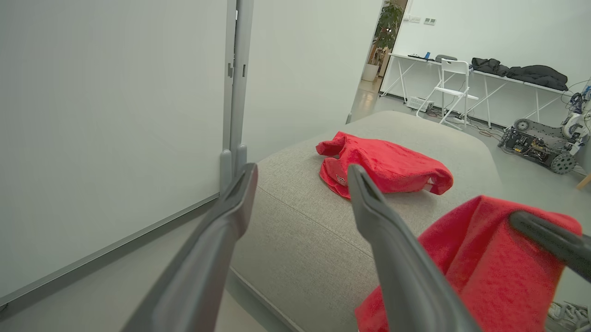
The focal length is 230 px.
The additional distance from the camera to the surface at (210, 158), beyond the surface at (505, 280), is 0.561 m.
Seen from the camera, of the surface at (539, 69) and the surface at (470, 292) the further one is the surface at (539, 69).
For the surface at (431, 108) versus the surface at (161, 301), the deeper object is the surface at (431, 108).
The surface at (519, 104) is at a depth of 2.850 m.
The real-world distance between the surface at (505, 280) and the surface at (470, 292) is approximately 0.021 m.
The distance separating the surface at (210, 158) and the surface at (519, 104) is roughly 3.951 m.
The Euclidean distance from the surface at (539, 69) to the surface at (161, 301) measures 3.983 m.
